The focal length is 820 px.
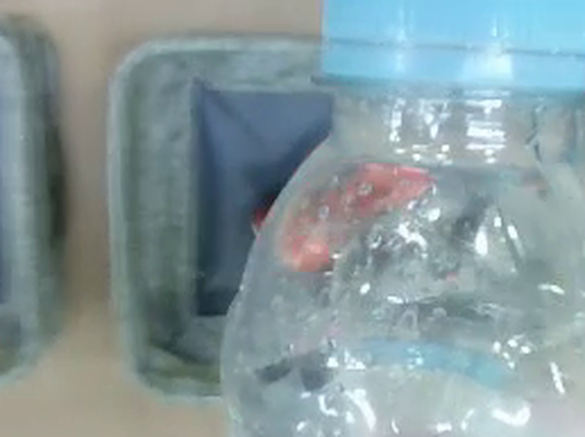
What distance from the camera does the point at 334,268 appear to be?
0.10 metres

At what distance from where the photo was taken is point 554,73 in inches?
3.56

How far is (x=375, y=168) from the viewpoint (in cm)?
9.6

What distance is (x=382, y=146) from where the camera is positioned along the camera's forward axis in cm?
9.5

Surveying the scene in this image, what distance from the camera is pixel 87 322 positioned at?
0.57m

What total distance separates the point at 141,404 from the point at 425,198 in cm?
52.8

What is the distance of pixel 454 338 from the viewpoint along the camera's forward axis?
3.48 inches

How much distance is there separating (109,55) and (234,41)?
124mm

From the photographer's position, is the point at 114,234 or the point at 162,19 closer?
the point at 114,234

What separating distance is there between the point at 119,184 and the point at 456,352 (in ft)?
1.31

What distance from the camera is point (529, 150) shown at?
0.307ft

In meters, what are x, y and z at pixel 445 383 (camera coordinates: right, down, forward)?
(0.017, 0.018, 0.087)

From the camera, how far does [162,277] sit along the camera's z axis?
554 mm

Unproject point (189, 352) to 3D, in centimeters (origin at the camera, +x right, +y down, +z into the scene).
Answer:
(-7.2, 9.2, 56.3)

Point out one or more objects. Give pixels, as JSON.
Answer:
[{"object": "clear plastic bottle", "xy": [434, 397]}]

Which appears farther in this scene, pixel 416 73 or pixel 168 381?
pixel 168 381

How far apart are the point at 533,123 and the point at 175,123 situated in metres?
0.45

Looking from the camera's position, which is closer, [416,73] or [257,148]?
[416,73]
